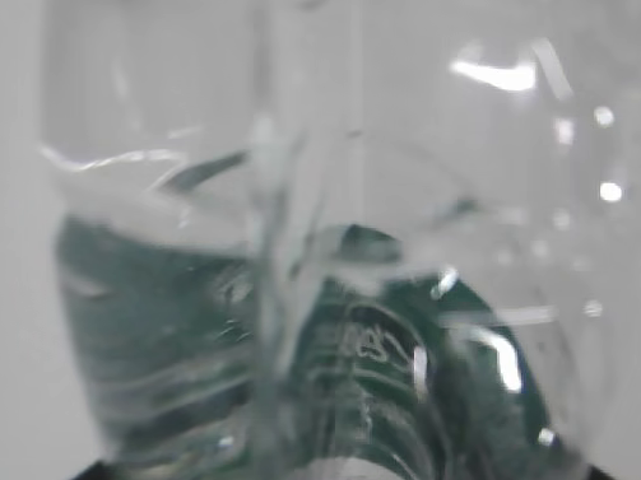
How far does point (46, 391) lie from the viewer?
1.123 feet

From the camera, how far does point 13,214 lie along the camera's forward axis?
30.9 centimetres

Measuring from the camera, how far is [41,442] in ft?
1.115

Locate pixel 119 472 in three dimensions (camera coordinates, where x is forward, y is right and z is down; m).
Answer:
(0.079, -0.025, 0.029)

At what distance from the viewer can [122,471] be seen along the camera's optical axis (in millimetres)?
79

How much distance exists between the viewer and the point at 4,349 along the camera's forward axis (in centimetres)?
30.6

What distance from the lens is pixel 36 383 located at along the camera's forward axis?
0.332m

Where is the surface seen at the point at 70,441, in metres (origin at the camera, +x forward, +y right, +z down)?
(0.369, -0.144, 0.117)

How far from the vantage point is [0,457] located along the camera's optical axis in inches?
12.05

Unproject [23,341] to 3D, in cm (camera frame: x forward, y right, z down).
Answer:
(32.0, -14.9, 5.1)

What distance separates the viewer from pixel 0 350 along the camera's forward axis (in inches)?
11.91

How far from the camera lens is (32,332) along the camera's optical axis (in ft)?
1.074
